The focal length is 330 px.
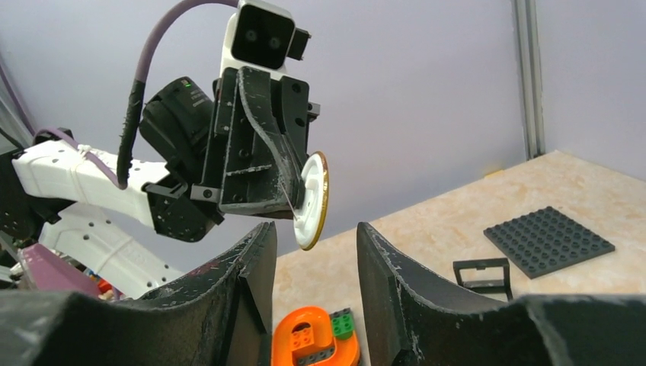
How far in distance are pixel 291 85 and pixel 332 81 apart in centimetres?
47.5

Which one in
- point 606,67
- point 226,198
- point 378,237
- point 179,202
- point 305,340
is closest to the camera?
point 378,237

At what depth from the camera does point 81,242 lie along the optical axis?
42.0 cm

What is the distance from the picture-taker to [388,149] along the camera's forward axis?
2.496 feet

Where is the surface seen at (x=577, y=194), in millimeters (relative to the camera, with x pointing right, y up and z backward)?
(471, -16, -603)

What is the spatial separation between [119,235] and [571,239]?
669 mm

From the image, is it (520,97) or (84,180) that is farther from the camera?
(520,97)

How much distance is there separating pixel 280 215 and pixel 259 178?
2.6 cm

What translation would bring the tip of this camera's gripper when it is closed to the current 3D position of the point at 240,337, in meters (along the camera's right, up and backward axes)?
(-0.017, -0.018, 0.065)

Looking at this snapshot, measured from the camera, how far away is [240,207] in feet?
0.635

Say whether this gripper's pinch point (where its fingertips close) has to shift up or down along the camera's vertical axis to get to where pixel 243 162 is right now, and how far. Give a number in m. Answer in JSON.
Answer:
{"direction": "up", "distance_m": 0.036}

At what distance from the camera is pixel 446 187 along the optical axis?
2.689ft

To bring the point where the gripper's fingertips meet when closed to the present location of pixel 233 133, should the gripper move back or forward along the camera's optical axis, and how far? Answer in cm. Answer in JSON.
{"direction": "forward", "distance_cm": 7.0}

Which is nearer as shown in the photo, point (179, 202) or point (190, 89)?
point (190, 89)

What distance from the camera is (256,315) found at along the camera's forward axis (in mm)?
103

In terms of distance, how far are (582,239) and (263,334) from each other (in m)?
0.563

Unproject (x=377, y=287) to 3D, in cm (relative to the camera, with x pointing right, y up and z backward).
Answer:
(1.6, -2.9, -9.4)

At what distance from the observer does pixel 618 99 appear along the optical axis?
0.569 metres

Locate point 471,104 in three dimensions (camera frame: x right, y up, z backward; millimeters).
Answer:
(340, 185, -749)

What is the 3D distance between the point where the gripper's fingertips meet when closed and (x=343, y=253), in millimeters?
551

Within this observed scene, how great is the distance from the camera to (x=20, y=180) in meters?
0.372

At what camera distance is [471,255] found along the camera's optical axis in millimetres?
558

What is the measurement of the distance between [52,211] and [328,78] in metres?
0.513

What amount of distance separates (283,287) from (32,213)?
1.358 ft

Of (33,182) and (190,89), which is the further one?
(33,182)

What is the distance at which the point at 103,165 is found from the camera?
0.355 meters

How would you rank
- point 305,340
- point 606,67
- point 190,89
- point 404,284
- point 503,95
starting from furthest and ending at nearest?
point 503,95 → point 606,67 → point 305,340 → point 190,89 → point 404,284
